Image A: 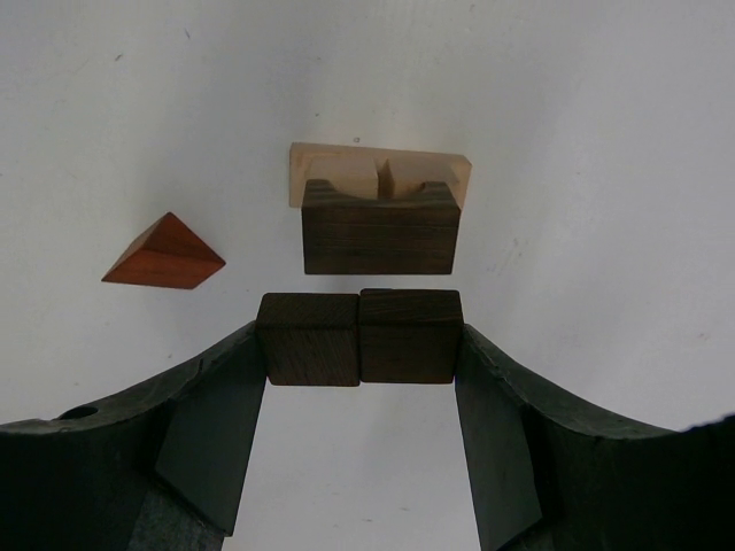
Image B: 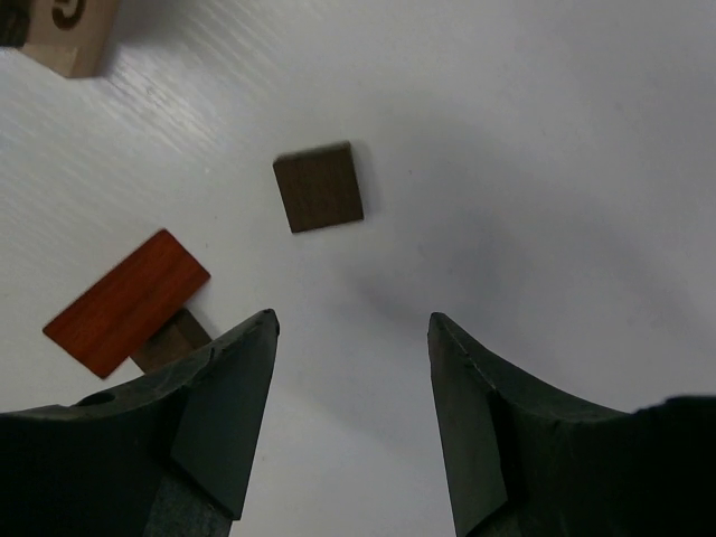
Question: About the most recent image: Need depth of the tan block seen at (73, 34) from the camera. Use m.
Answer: 0.135

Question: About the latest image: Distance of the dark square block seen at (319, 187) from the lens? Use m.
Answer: 0.167

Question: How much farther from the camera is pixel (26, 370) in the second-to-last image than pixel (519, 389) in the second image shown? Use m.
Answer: 0.210

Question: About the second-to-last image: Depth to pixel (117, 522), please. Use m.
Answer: 0.067

